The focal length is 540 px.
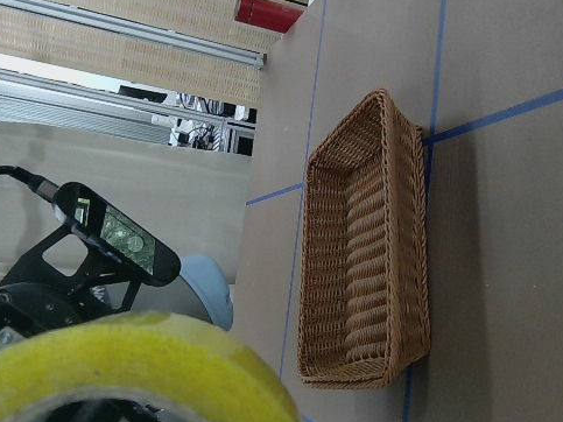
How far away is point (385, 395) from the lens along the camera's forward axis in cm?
66.0

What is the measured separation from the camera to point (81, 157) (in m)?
1.878

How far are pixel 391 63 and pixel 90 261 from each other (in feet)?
1.893

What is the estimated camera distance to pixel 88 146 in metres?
1.894

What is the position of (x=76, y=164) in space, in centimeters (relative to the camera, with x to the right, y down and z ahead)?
(-72.8, -16.4, 186.7)

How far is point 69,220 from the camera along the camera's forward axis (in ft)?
1.021

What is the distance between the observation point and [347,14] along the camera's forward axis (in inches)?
37.73

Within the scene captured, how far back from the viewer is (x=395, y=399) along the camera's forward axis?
2.091 feet

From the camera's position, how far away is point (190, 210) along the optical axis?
1951mm

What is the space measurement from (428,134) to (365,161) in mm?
129

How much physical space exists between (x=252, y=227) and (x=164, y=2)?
0.943 metres

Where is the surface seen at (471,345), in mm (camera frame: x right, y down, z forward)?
(184, 131, 534)

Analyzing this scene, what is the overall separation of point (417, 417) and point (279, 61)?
0.949 metres

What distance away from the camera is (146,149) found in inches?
76.88

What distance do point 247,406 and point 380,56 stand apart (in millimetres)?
765

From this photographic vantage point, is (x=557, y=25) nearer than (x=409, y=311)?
Yes

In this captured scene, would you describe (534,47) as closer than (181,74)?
Yes

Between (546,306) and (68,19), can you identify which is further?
(68,19)

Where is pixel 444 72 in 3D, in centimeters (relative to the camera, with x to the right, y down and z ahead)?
(19.1, -16.3, 64.9)

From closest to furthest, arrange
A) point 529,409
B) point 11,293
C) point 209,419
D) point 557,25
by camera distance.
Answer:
1. point 209,419
2. point 11,293
3. point 529,409
4. point 557,25

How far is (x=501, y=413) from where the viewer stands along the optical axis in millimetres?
485

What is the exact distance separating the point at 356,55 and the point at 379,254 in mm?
370

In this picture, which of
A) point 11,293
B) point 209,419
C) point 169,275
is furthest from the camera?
point 169,275
